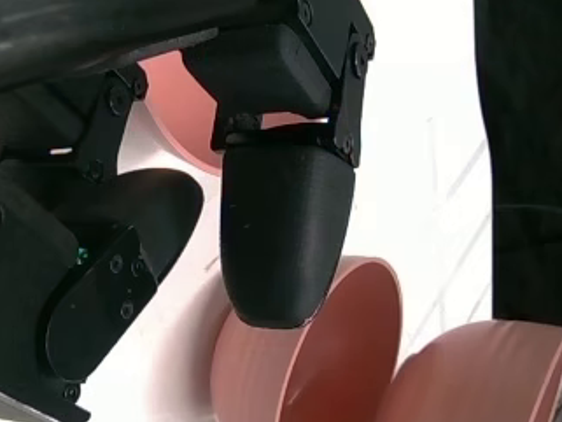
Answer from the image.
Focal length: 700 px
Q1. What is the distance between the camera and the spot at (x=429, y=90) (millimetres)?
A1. 487 mm

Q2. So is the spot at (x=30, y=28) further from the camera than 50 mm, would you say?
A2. yes

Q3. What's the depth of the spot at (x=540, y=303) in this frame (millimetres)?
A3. 1099 mm

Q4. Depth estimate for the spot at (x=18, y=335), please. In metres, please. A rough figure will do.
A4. 0.09 m

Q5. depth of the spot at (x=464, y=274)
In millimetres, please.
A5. 651 mm

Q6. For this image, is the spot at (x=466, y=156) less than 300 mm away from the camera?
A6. no

